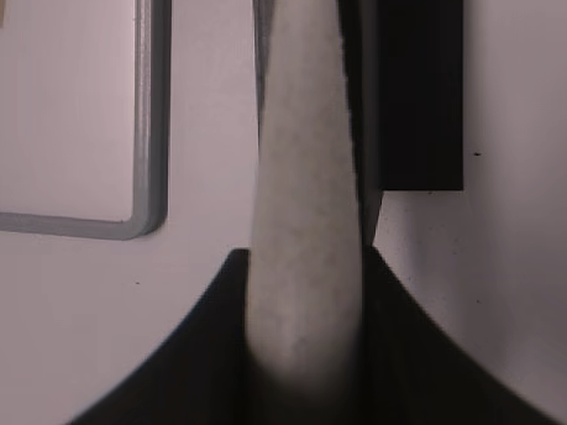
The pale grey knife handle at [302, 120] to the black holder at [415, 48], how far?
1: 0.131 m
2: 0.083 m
1
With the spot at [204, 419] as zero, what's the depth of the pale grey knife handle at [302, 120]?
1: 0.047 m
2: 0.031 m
2
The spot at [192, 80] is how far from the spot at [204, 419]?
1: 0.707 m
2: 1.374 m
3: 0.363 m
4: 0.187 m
4
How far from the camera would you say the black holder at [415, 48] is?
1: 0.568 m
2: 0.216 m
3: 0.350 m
2
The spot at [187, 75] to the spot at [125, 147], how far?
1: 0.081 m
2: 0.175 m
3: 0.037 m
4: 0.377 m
3
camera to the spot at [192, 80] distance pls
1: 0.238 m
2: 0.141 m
1
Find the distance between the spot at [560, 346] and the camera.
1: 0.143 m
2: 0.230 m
2
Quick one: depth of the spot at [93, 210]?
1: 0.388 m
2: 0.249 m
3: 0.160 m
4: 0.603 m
2
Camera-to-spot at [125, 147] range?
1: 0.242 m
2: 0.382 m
1
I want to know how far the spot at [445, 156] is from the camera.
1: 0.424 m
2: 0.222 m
2
